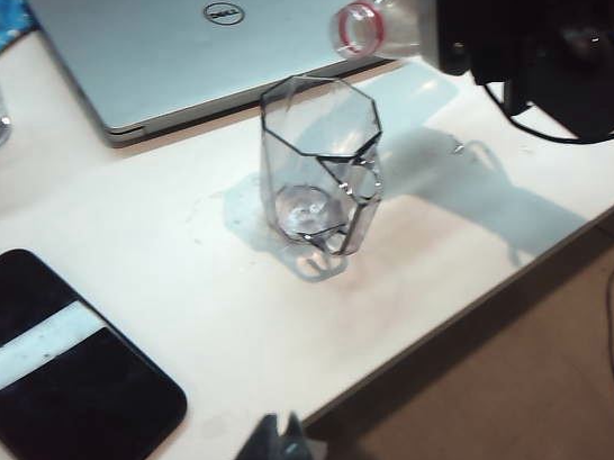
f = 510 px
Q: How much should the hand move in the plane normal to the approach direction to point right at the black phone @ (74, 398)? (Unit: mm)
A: You'd move 136 millimeters to the left and 144 millimeters down.
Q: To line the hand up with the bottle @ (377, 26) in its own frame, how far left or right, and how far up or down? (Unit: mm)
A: To center the bottle @ (377, 26) on the tool axis, the gripper moves 36 millimeters to the right and 35 millimeters up.
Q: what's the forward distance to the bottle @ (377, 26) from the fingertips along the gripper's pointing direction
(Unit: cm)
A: Estimated 28.6 centimeters.
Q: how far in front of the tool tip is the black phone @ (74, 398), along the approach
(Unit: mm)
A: About 142 millimeters, forward only.
